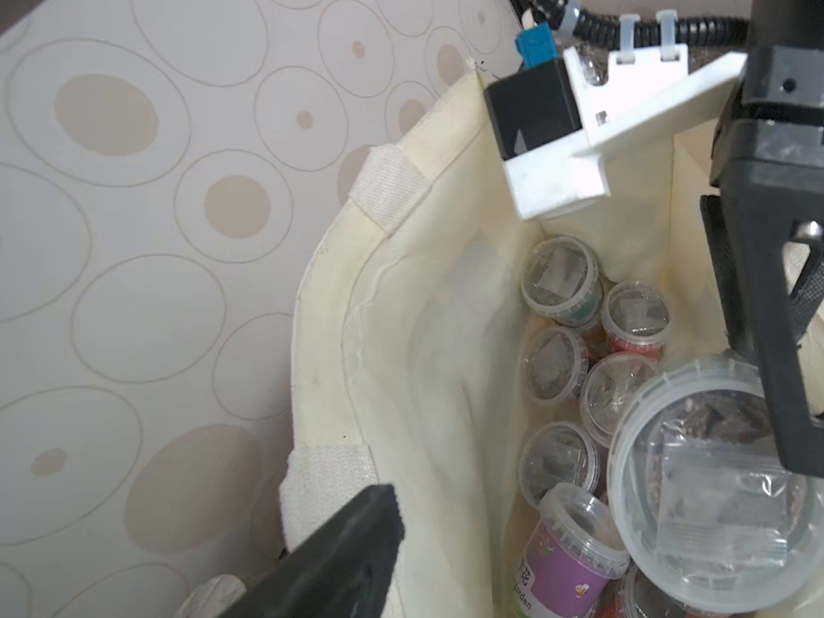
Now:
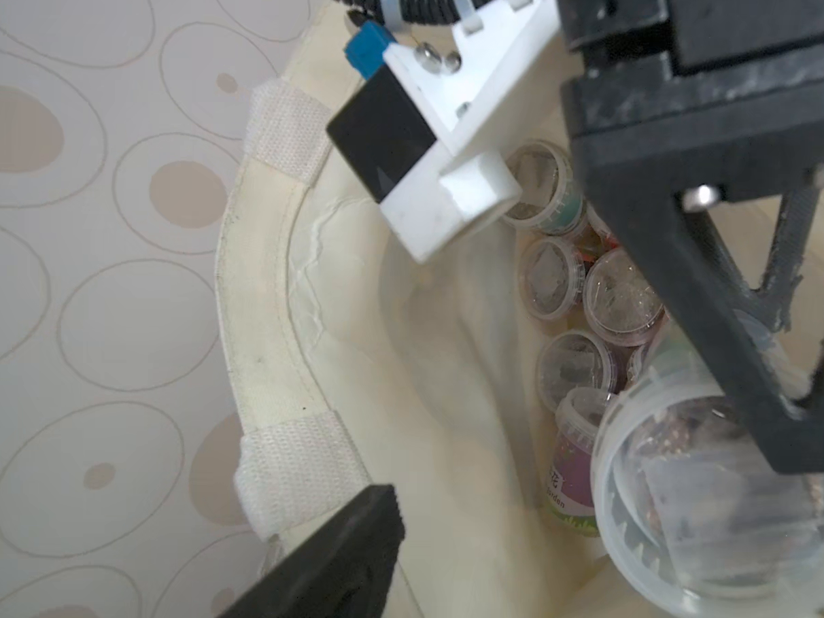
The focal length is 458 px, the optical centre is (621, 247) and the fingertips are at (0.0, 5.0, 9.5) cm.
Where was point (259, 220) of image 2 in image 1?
[342, 256]
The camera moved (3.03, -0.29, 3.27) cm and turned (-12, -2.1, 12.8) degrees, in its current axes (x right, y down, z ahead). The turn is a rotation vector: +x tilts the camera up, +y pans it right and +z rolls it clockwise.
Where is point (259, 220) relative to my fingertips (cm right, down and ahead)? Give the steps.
In image 1: (342, 256)
Lens distortion: small
With the camera's turn undone = (342, 256) rotated by (12, 2.1, -12.8) degrees = (362, 220)
Disparity in x = 362 - 259 = 103 px
Pixels from centre = 362 - 621 = -259 px
Depth = (focal length * move right - pixels from centre * move ahead) / disparity = (458 * 3.03 - (-259) * 3.27) / 103 = (1387.74 - (-846.93)) / 103 = 2234.67 / 103 = 21.7 cm
Right of the camera = (x - centre x) * depth / focal length = (259 - 621) * 21.7 / 458 = -17.2 cm
Down from the camera = (y - centre y) * depth / focal length = (220 - 247) * 21.7 / 458 = -1.3 cm
From the fingertips = (right, down, depth) - fingertips = (-17.2, -1.3, 21.7) - (0.0, 5.0, 9.5) = (-17.2, -6.3, 12.2) cm
Is that point where the fingertips would close? no
